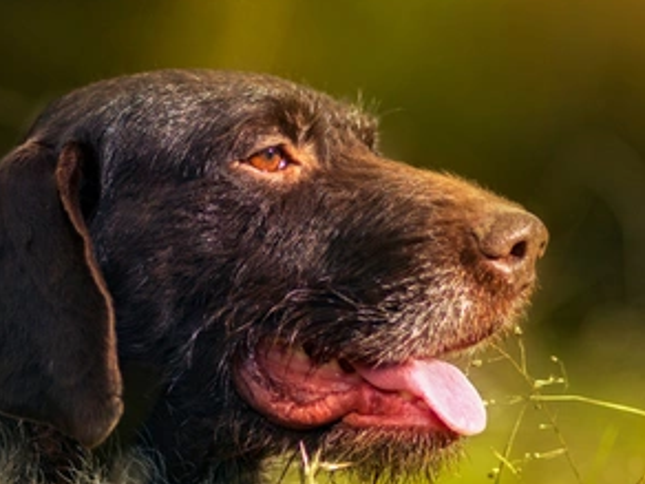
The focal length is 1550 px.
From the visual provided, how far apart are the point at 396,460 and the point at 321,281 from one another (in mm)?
422

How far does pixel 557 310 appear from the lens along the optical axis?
9.29 meters

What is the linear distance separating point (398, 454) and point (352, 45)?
6.24 m

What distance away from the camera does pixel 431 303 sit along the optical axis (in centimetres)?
332

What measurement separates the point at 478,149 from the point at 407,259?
6.45 metres

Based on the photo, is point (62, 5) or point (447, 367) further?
point (62, 5)

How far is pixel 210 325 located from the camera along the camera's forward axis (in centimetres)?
338

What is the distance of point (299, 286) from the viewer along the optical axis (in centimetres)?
338

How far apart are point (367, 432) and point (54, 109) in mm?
1103

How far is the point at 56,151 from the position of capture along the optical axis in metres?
3.45

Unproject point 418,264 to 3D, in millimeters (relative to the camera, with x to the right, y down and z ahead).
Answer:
(207, 47, 3317)

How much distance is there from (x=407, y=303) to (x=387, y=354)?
12cm

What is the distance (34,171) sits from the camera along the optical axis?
3.35 metres

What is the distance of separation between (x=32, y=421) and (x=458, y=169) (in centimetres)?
665

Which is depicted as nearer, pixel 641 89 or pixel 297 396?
pixel 297 396

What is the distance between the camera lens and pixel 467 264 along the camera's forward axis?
3321 mm

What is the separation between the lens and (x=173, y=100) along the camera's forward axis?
3546 mm

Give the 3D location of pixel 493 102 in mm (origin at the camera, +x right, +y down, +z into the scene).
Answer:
(1077, -876, 9697)

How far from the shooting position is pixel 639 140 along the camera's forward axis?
9.73 meters

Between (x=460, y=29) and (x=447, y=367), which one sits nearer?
(x=447, y=367)

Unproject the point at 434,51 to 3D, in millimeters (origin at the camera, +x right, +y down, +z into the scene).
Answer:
(695, -1182, 9617)
